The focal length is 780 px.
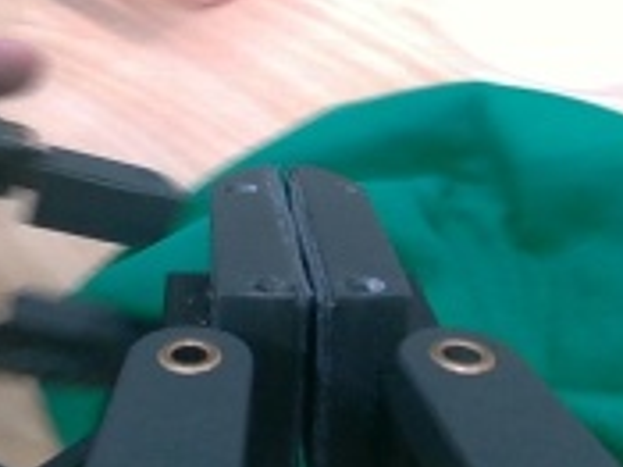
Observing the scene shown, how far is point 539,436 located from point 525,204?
177 mm

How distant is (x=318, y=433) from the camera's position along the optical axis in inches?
3.27

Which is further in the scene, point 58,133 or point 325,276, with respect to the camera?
point 58,133

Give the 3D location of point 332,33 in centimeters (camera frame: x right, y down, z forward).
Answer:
(0.9, -8.7, 33.4)

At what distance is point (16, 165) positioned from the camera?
188 millimetres

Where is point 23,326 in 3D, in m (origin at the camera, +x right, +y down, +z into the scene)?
(-0.061, 0.020, 0.158)

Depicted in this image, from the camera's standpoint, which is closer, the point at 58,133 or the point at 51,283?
the point at 51,283

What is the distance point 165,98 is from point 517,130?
157 mm

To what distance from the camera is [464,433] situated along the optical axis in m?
0.064

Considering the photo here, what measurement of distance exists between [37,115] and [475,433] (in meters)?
0.320

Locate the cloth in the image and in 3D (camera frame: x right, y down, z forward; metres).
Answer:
(617,251), at (0.082, 0.004, 0.222)

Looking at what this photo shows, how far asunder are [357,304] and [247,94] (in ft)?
0.822

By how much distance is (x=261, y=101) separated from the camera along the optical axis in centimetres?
31.5

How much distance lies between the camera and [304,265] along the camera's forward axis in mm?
87

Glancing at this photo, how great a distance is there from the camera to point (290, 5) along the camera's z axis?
0.356 metres

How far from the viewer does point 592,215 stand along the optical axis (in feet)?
0.747

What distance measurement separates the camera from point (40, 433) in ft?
0.737

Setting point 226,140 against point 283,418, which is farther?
point 226,140
